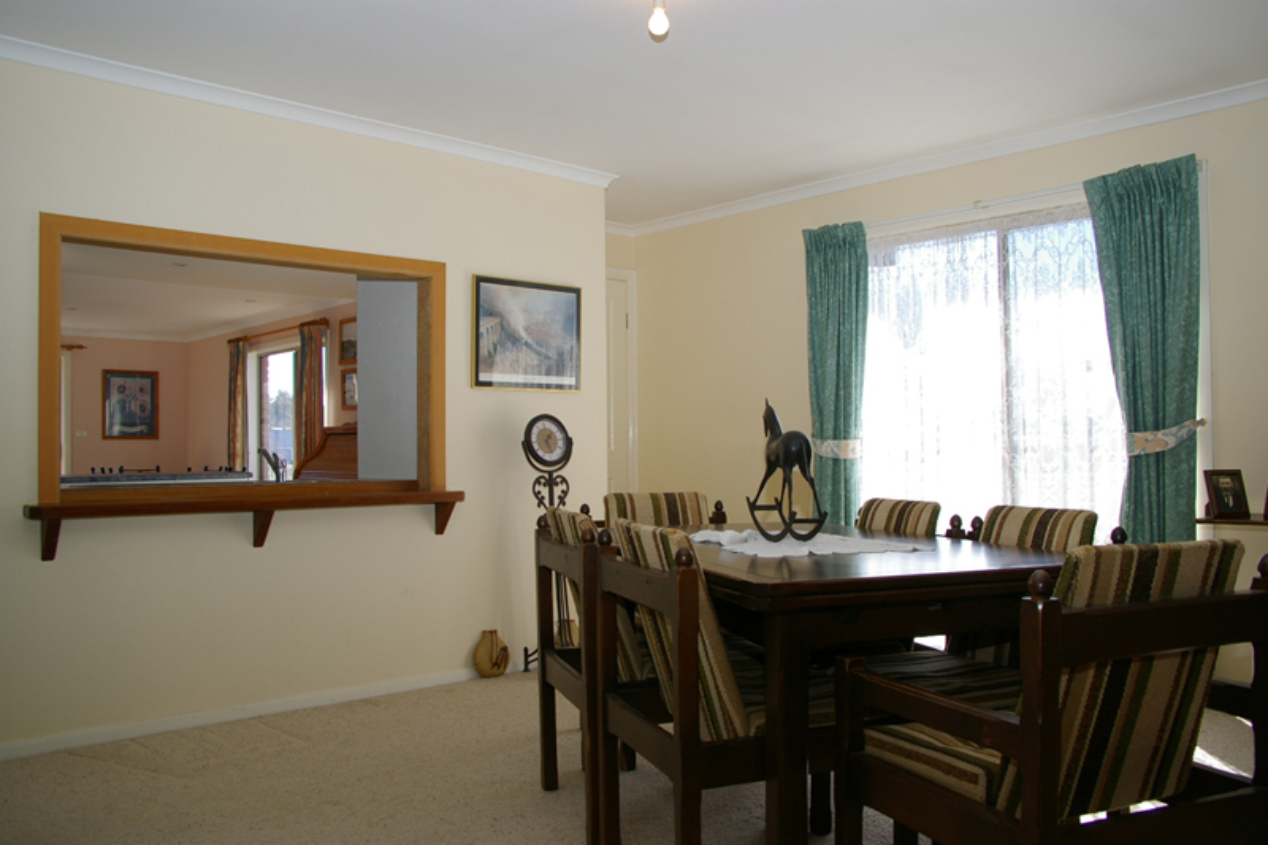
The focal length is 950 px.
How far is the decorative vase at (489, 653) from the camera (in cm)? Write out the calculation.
Opposite edges: (491, 629), (491, 677)
Physical span: about 21.4 cm
Span in pixels = 677 - 629 = 48 px
Depth = focal length * physical span / span in pixels = 950 * 21.4 / 48 = 423.5 cm
